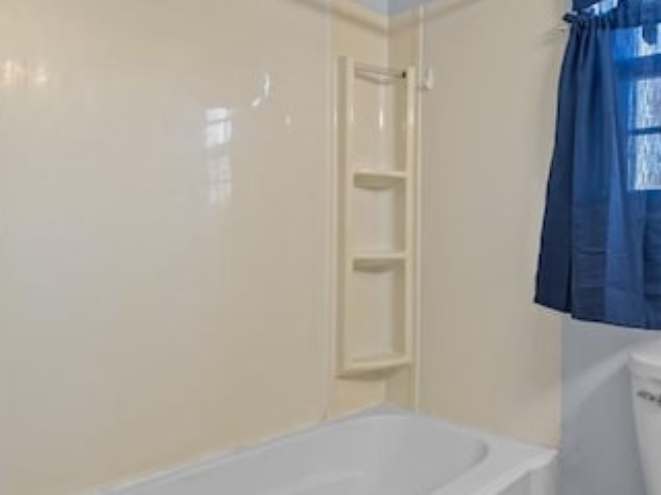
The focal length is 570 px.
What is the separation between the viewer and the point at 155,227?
172 cm

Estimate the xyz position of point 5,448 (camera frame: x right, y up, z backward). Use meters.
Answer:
(-0.72, -0.46, -1.51)

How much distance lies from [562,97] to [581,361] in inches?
31.0

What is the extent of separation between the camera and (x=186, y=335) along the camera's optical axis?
179 cm

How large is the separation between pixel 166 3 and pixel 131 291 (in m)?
0.81

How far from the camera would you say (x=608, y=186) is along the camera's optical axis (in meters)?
1.40

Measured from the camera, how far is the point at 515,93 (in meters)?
1.77

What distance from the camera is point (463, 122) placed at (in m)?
1.94

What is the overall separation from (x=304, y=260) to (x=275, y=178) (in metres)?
0.30

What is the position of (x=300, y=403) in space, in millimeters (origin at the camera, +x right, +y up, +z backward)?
(-83, -530, -2029)

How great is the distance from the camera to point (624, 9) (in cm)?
139

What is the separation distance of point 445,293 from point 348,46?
38.4 inches

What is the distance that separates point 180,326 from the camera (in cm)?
177

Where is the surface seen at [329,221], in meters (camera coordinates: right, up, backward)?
(0.01, 0.09, -2.09)

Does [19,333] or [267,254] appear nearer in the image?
[19,333]

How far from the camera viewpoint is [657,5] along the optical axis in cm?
133

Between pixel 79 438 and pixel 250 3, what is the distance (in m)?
1.33

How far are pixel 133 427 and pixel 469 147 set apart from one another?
4.32 feet

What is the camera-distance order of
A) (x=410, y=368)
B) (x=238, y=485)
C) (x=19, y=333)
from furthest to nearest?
(x=410, y=368) → (x=238, y=485) → (x=19, y=333)

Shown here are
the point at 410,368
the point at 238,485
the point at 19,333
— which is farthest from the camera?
the point at 410,368

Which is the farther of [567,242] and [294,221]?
[294,221]

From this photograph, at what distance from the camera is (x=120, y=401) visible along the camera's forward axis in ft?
5.50

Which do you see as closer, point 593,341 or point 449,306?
point 593,341
